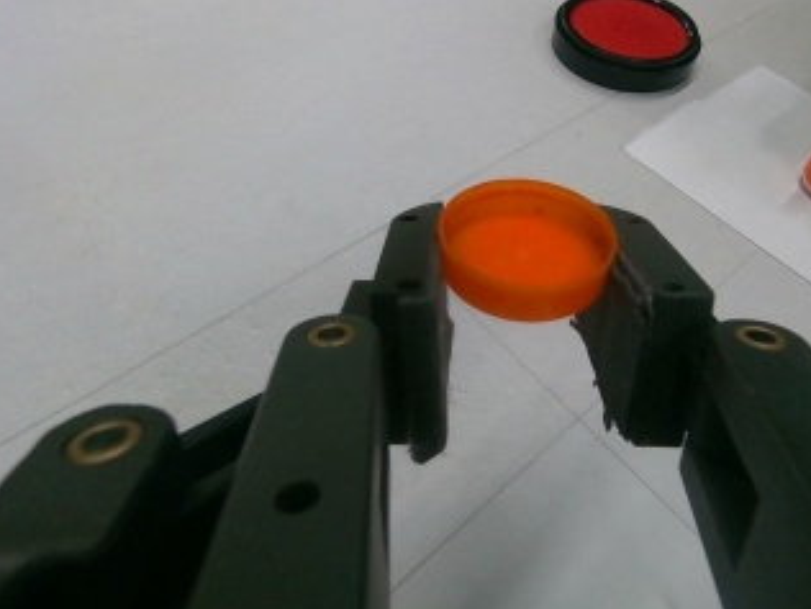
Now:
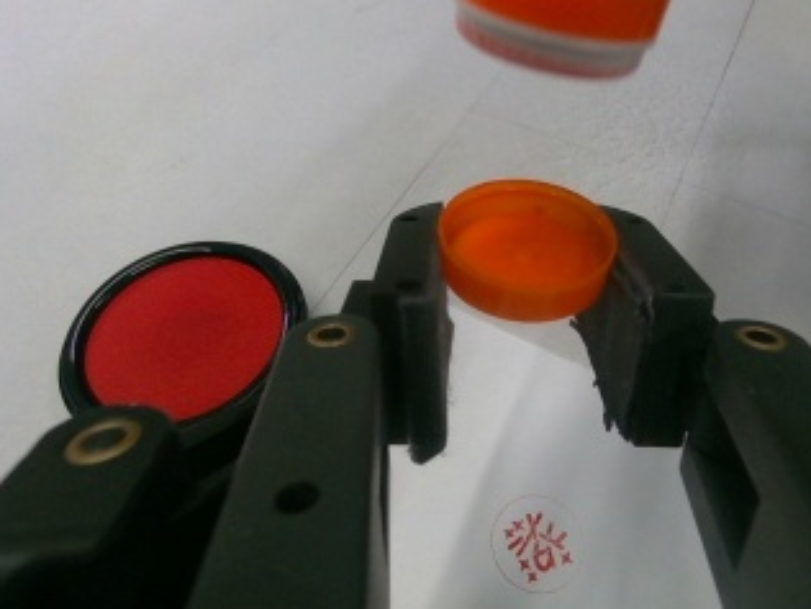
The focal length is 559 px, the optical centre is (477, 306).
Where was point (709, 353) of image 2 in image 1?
on the gripper
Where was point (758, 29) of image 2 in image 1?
out of view
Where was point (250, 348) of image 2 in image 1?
[667, 43]
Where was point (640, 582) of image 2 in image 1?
out of view
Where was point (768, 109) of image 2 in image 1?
out of view
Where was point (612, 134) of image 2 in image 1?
out of view
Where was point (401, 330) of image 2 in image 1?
on the gripper
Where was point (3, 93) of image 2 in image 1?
out of view
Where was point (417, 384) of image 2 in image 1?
on the gripper
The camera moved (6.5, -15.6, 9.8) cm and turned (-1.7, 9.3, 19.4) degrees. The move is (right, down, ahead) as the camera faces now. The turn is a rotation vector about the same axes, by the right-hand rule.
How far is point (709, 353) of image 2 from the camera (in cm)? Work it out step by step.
In image 1: it moves with the camera, so can't triangulate
Estimated depth ≈ 7.6 cm
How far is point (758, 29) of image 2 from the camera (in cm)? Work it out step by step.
In image 1: out of view, so can't triangulate
Estimated depth ≈ 28.7 cm
